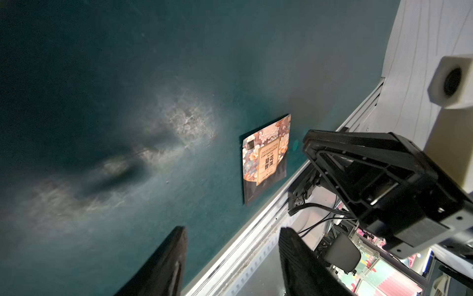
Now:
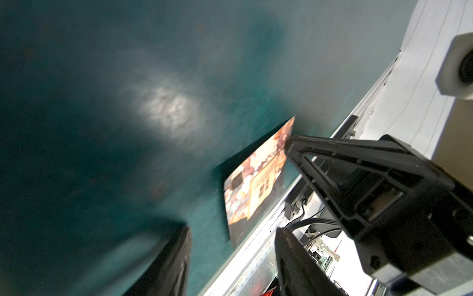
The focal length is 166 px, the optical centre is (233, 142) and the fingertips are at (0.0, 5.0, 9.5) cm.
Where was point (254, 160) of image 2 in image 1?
[262, 136]
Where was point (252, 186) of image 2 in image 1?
[260, 154]
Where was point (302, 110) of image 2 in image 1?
[295, 111]
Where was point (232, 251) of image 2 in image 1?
[246, 217]
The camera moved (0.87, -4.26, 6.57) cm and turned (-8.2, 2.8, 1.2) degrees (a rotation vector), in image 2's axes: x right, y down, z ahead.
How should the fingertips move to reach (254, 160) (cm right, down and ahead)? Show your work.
In image 1: (262, 136)
Lens distortion: small
With the camera's turn undone = (262, 136) rotated by (8.2, -2.8, -1.2) degrees = (254, 112)
Shift in y = 112 - 160 = -48 px
Pixels from centre = 112 - 142 = -30 px
Depth = (focal length · move down - pixels from centre · move ahead) / shift = (166 · (-4.26) - (-30) · 6.57) / (-48) = (-707.16 - (-197.1)) / (-48) = -510.06 / (-48) = 10.6 cm
Right of the camera = (x - centre x) · depth / focal length = (254 - 233) · 10.6 / 166 = 1.3 cm
Down from the camera = (y - centre y) · depth / focal length = (160 - 142) · 10.6 / 166 = 1.1 cm
Offset = (right, down, depth) - fingertips = (1.3, 1.1, 10.6) - (0.0, 5.0, 9.5) = (1.3, -3.9, 1.1) cm
Between the fingers? no
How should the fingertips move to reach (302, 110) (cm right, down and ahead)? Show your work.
In image 1: (295, 111)
Lens distortion: small
With the camera's turn undone = (295, 111) rotated by (8.2, -2.8, -1.2) degrees = (287, 85)
Shift in y = 85 - 110 = -25 px
Pixels from centre = 85 - 142 = -57 px
Depth = (focal length · move down - pixels from centre · move ahead) / shift = (166 · (-4.26) - (-57) · 6.57) / (-25) = (-707.16 - (-374.49)) / (-25) = -332.67 / (-25) = 13.3 cm
Right of the camera = (x - centre x) · depth / focal length = (302 - 233) · 13.3 / 166 = 5.5 cm
Down from the camera = (y - centre y) · depth / focal length = (110 - 142) · 13.3 / 166 = -2.6 cm
Offset = (right, down, depth) - fingertips = (5.5, -2.6, 13.3) - (0.0, 5.0, 9.5) = (5.5, -7.6, 3.8) cm
Between the fingers? no
